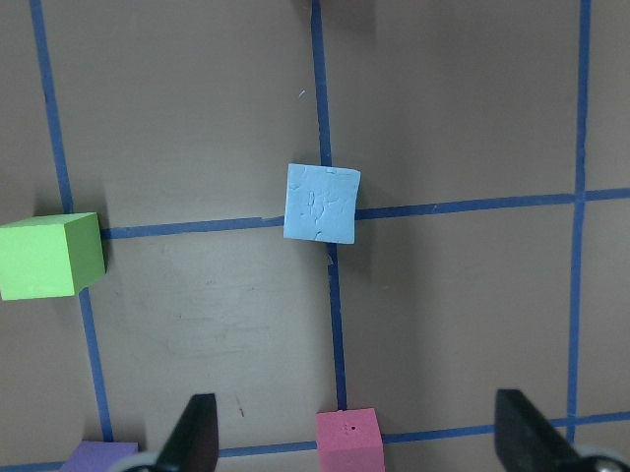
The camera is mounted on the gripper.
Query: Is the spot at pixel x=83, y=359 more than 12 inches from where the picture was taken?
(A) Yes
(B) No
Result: (A)
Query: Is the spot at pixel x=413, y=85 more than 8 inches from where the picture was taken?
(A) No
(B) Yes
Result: (B)
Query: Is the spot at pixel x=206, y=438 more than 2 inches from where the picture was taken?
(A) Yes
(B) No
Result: (A)
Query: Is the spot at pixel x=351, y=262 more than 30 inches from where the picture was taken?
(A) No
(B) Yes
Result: (A)
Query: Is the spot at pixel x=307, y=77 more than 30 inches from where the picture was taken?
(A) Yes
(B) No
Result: (B)
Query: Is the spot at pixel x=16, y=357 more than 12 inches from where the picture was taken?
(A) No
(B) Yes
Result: (B)
